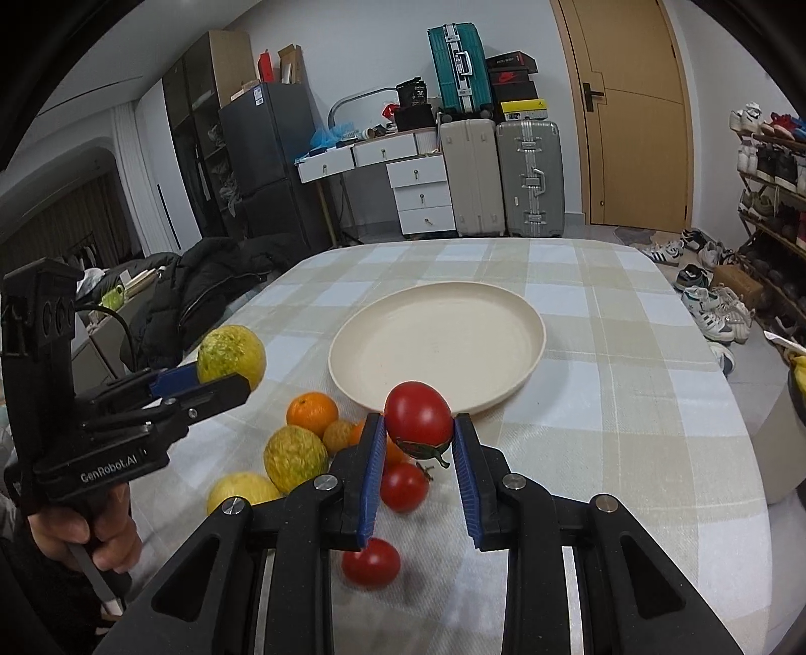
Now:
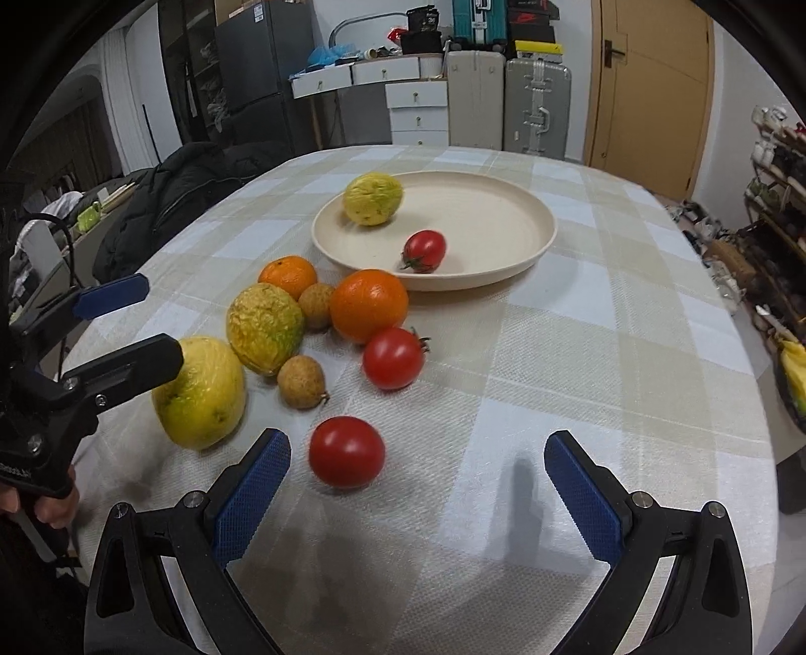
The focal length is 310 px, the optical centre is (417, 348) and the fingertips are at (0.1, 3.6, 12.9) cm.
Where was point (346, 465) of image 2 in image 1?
[370, 572]
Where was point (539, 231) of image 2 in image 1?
[531, 340]
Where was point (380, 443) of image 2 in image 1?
[396, 555]
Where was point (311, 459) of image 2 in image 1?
[343, 568]
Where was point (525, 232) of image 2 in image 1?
[519, 343]
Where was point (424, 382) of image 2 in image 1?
[431, 502]
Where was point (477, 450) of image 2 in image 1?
[473, 554]
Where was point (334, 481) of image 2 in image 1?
[362, 582]
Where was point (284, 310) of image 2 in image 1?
[310, 452]
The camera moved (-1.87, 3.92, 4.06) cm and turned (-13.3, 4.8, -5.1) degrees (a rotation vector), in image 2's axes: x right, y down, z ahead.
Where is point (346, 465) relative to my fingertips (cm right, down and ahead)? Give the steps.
Same point in image 1: (370, 572)
Lens distortion: too large to triangulate
Depth by eye ~ 11.8 cm
Right of the camera ~ -2.9 cm
Down from the camera ~ 4.8 cm
From the fingertips = (right, down, depth) - fingertips = (-2.9, 4.8, 11.8) - (0.1, 3.6, 12.9) = (-3.0, 1.2, -1.1) cm
Between the fingers? maybe
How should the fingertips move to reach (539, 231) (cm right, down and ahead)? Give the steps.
Same point in image 1: (531, 340)
Lens distortion: too large to triangulate
Depth by eye ~ 25.1 cm
Right of the camera ~ 11.1 cm
Down from the camera ~ -10.7 cm
From the fingertips = (right, down, depth) - fingertips = (11.1, -10.7, 25.1) - (0.1, 3.6, 12.9) = (11.0, -14.3, 12.2) cm
Between the fingers? no
